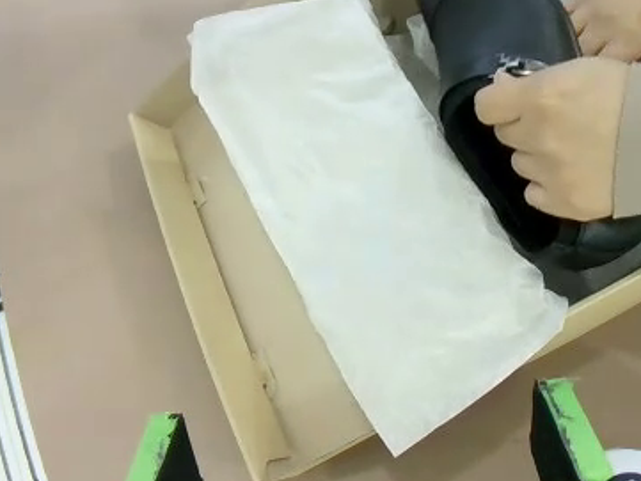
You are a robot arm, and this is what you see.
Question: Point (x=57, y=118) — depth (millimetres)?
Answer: Maybe 627 mm.

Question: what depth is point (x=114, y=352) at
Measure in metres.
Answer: 0.506 m or so.

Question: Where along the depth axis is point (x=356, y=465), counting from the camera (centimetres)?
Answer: Roughly 43.4 cm.

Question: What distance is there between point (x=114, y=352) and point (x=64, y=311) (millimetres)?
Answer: Looks like 65 mm.

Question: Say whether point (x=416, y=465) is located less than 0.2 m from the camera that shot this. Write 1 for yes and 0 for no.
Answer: 0

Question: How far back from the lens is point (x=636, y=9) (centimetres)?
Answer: Estimated at 38.6 cm.

